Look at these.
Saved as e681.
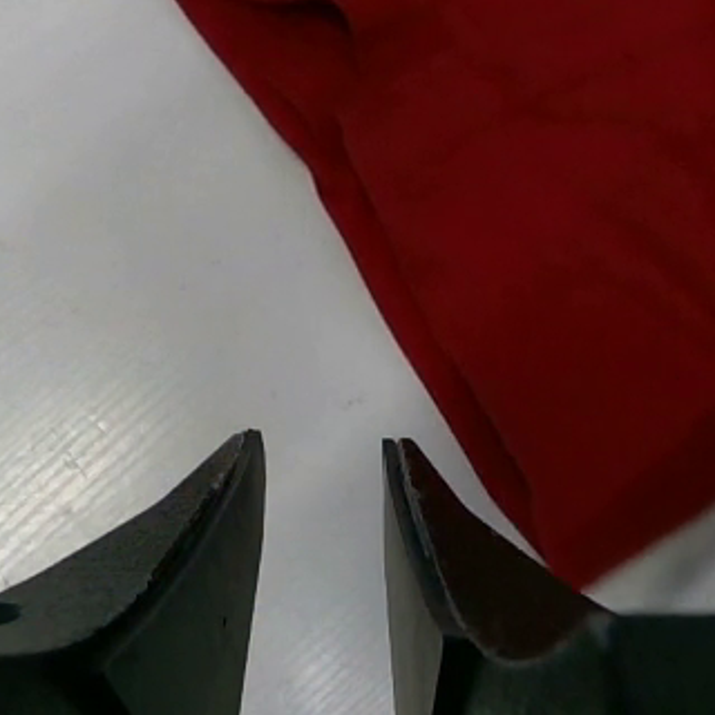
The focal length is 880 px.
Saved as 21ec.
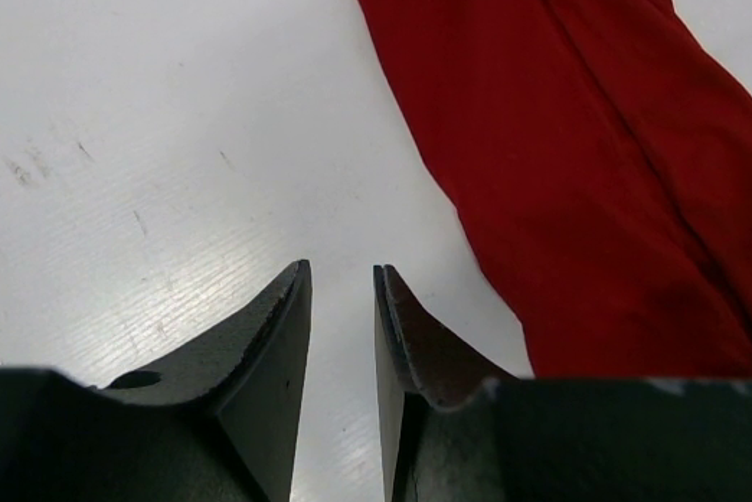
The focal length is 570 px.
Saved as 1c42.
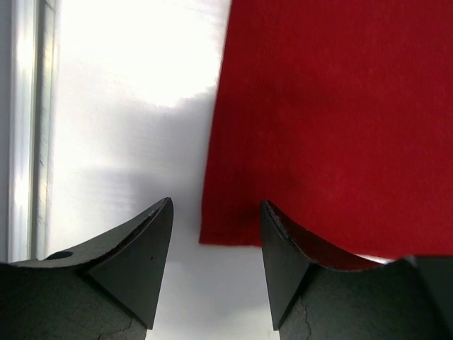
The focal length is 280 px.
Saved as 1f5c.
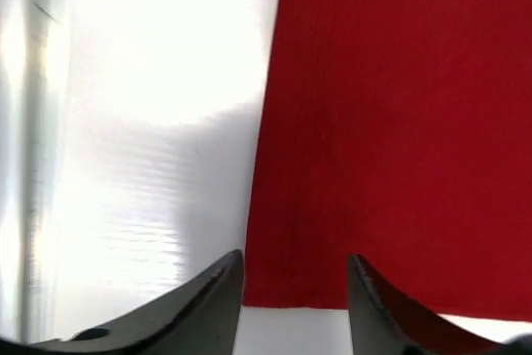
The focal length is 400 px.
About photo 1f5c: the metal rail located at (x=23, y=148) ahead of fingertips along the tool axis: 47 mm.
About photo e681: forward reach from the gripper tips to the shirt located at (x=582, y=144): 208 mm.
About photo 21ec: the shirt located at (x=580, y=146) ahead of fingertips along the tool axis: 181 mm.
